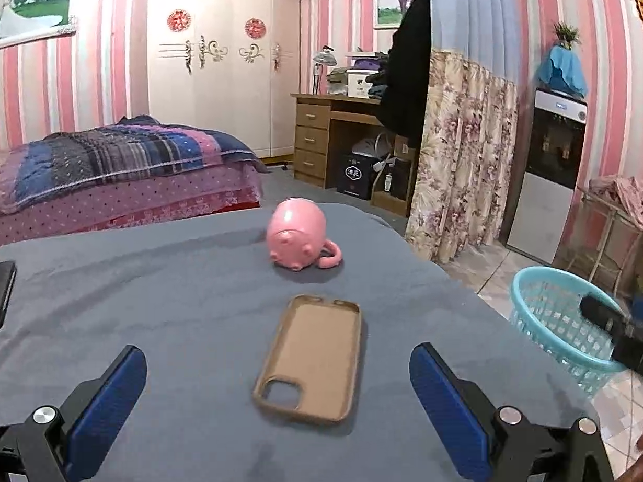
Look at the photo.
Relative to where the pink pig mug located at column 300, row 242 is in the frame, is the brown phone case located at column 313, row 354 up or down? down
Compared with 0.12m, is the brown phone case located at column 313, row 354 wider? no
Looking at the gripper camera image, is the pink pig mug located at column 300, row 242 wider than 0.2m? no
